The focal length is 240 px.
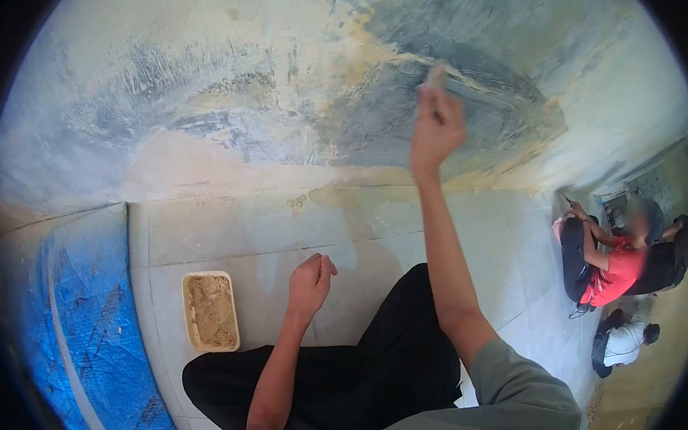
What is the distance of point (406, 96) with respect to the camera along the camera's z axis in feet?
1.098

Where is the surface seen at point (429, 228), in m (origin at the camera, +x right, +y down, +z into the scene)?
(0.131, 0.021, 0.348)

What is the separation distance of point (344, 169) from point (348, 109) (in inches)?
8.30

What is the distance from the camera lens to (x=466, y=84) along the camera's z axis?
11.92 inches

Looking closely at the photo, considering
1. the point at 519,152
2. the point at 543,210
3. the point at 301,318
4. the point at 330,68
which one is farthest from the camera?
the point at 543,210

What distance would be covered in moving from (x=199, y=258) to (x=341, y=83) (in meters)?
0.476

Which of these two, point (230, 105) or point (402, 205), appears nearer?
point (230, 105)

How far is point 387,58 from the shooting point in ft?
0.843

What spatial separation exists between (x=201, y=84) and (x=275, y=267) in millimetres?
419

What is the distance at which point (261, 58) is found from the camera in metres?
0.226

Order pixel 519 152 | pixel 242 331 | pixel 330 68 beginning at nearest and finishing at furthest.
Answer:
pixel 330 68, pixel 242 331, pixel 519 152

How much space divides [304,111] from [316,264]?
0.260 meters

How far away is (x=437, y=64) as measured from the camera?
259mm

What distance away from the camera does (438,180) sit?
330 mm

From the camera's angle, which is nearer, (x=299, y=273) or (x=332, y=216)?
(x=299, y=273)

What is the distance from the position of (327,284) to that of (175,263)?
379mm

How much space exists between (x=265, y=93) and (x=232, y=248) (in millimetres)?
363

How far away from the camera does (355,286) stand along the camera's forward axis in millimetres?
555

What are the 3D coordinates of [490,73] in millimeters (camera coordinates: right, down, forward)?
(232, -229, 275)

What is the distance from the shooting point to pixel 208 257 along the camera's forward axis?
483mm

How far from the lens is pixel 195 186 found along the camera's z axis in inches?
18.62

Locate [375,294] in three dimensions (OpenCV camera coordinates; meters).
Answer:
(0.078, 0.197, 0.563)
